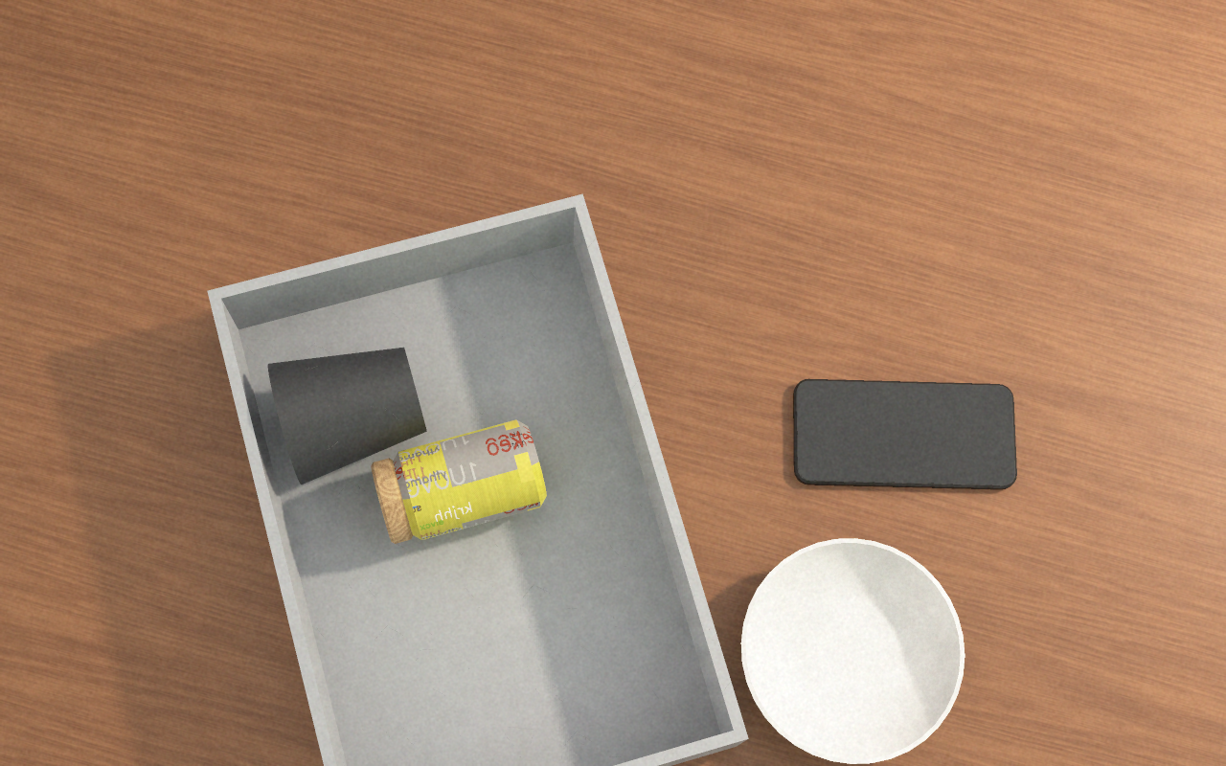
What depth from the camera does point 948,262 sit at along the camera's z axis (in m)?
1.308

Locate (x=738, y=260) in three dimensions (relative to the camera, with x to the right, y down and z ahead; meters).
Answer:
(0.091, -0.088, 1.302)

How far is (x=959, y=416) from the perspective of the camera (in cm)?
127.0

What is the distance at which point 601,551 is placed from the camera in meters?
1.239

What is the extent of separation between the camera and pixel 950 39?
1.354 m

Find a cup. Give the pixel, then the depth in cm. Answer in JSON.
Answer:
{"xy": [344, 408], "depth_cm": 117.9}

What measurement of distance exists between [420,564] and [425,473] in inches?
3.12

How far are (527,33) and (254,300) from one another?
29.7 cm

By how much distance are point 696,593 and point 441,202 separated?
350 mm

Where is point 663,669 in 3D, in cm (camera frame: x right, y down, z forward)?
(3.4, 19.4, 122.0)

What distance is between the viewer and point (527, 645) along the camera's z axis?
122.1 centimetres

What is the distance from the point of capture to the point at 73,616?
1.216 m

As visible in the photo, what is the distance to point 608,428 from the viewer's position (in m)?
1.262

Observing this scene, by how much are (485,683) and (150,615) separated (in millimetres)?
230

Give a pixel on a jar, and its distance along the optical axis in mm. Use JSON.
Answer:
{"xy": [460, 482], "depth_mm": 1186}

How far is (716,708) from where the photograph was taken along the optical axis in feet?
3.918

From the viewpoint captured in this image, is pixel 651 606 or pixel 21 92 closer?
pixel 651 606
